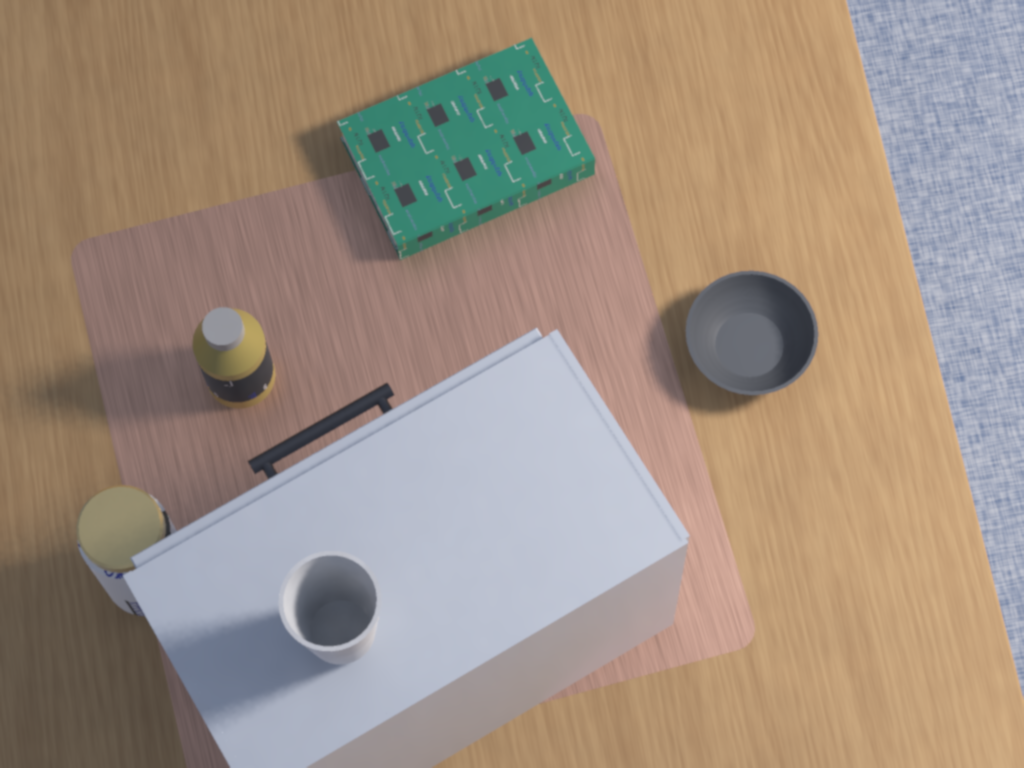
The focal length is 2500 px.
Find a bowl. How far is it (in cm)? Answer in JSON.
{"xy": [752, 332], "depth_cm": 195.9}
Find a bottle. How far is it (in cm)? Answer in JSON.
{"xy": [234, 357], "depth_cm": 186.7}
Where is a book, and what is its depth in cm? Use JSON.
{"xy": [466, 148], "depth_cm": 198.3}
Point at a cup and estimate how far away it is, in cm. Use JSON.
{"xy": [331, 605], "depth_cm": 165.2}
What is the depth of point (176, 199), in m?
2.01
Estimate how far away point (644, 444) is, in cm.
193.5
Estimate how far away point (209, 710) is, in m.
1.64
